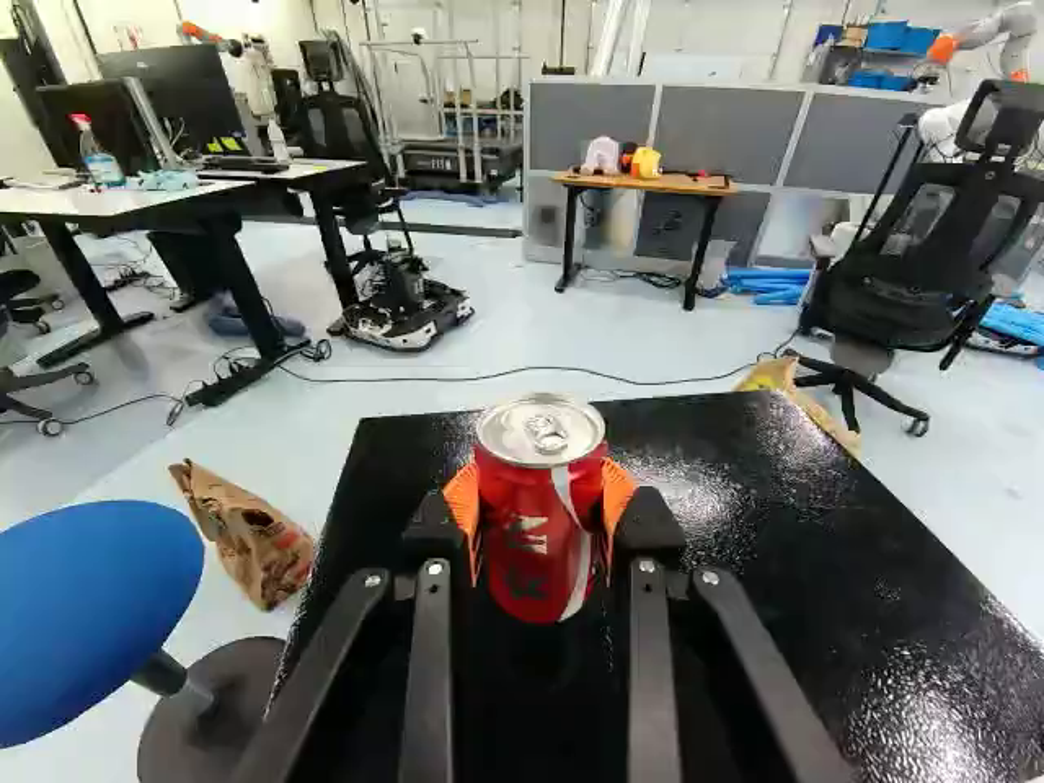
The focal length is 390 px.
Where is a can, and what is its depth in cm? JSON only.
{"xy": [542, 441], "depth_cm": 16.5}
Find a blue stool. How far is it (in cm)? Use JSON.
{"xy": [100, 578], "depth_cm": 45.5}
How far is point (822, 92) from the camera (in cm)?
217.3
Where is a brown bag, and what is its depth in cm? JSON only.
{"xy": [266, 553], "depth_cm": 90.2}
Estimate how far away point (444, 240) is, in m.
3.602
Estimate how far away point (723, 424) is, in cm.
40.2
